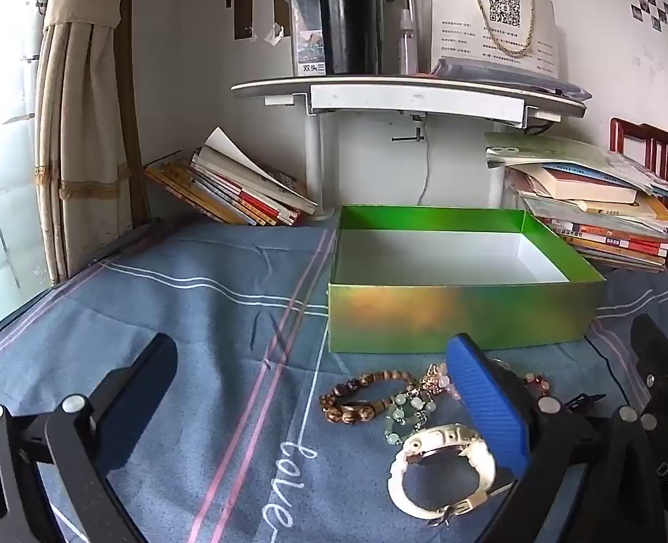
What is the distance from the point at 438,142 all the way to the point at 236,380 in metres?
0.56

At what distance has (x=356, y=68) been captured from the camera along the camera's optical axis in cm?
34.5

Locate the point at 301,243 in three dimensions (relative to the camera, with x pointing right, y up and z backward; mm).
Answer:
(-48, 41, -488)

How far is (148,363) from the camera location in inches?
3.29

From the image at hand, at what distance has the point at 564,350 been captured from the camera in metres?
0.27

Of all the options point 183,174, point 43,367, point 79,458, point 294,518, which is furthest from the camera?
point 183,174

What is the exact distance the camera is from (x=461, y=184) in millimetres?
623

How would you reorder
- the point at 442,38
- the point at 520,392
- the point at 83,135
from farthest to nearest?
the point at 442,38, the point at 83,135, the point at 520,392

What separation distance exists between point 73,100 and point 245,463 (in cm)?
47.4

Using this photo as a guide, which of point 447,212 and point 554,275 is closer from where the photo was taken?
point 554,275

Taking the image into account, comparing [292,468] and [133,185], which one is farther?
[133,185]

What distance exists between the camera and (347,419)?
21.8 centimetres

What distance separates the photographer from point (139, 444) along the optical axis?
184 mm

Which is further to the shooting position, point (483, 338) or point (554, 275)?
point (554, 275)

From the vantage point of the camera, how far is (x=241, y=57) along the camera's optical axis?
0.55 metres

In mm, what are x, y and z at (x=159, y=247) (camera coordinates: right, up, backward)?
(-288, 35, -488)

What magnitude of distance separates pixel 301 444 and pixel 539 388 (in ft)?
0.66

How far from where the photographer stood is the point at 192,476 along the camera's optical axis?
0.17 meters

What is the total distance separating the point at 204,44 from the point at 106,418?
2.424 ft

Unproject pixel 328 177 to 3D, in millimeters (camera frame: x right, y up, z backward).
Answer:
(-11, 193, -657)

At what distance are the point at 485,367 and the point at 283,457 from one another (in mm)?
162

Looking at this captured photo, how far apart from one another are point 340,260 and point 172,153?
438 mm

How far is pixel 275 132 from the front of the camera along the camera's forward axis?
2.037 feet
